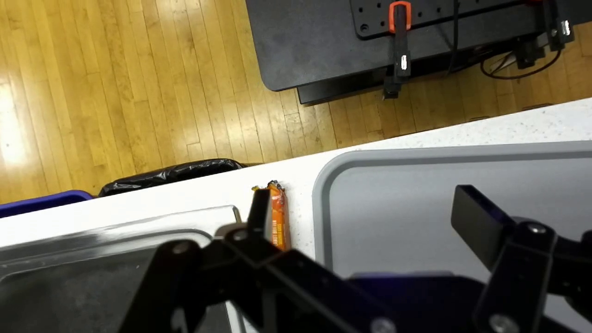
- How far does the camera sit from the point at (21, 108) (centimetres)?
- It's about 141.5 centimetres away.
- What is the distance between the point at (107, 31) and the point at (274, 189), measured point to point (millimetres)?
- Close to 1319 millimetres.
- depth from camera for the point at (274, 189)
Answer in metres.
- 0.411 metres.
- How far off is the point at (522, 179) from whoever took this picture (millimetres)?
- Depth: 391 millimetres.
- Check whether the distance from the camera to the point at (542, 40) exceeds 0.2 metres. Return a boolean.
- True
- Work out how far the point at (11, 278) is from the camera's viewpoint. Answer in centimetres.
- I'd estimate 52.3 centimetres.
